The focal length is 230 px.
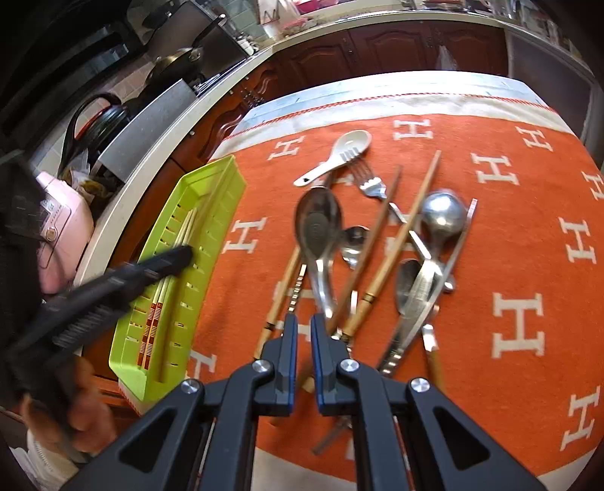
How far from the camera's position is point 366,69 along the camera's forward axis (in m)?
0.748

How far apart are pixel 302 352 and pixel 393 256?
0.096 meters

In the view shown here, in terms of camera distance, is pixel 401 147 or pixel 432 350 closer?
pixel 432 350

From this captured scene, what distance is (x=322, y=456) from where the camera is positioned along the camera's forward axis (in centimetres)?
11.5

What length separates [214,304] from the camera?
0.219 meters

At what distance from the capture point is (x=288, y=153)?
292 millimetres

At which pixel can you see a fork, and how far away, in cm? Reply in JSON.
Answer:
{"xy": [372, 185], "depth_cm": 20.5}

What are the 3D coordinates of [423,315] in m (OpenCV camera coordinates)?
(0.076, 0.035, 0.127)

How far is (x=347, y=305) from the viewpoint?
6.07 inches

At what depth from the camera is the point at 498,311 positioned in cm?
11.2

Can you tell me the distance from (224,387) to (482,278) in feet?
0.554

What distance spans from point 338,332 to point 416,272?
2.67 inches

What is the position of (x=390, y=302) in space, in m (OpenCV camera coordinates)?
(0.061, 0.029, 0.151)

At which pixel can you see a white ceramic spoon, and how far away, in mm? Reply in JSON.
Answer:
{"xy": [339, 155], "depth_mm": 232}

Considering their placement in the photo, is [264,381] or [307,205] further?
[307,205]

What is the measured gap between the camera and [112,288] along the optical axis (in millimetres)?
84

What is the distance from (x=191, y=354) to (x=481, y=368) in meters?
0.249

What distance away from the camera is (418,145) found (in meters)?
0.206

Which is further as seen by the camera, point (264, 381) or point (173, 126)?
point (173, 126)

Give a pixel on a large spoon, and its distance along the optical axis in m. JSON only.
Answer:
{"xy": [317, 230], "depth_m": 0.185}
